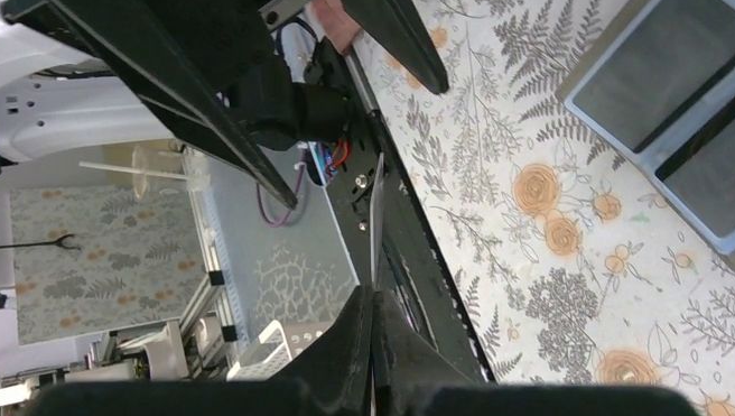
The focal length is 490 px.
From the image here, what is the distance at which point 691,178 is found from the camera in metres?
0.274

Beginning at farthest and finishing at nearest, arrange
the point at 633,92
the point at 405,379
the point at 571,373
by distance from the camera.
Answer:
the point at 571,373 > the point at 633,92 > the point at 405,379

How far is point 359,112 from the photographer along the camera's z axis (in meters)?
0.531

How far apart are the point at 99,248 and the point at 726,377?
228.6 centimetres

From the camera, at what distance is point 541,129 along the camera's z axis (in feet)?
1.196

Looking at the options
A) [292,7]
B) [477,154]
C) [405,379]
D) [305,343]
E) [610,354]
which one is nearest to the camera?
[405,379]

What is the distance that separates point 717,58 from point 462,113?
0.650 feet

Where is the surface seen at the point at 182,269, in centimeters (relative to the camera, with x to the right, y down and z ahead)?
(-84.8, 28.3, 222.2)

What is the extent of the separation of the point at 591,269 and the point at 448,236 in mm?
137

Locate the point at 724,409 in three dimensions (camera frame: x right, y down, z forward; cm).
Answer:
(20.7, 11.7, 26.8)

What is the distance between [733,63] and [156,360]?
106.0cm

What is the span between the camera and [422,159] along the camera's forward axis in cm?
46.6

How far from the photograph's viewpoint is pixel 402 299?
0.486 metres

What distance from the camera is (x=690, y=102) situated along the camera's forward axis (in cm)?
27.3

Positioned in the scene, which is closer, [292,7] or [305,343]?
[292,7]

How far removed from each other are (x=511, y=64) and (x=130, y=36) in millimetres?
304

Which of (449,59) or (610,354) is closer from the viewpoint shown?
(610,354)

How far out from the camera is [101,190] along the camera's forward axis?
222.7 cm

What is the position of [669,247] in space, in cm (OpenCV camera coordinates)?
(18.7, 2.4, 29.3)

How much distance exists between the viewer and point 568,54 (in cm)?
34.7

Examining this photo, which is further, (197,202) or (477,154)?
(197,202)

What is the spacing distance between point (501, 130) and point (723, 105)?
0.158 m

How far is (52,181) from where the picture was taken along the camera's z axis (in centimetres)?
213.1
